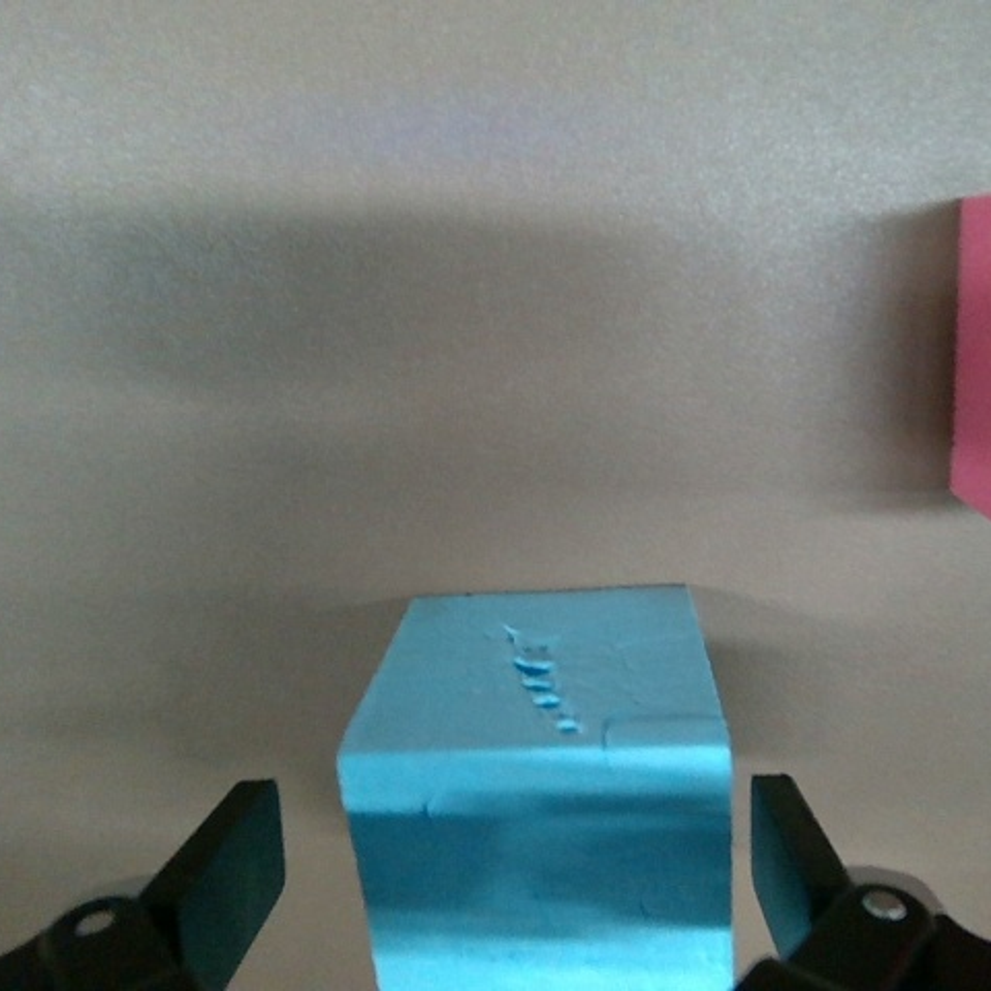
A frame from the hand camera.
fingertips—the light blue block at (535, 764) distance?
0.049 m
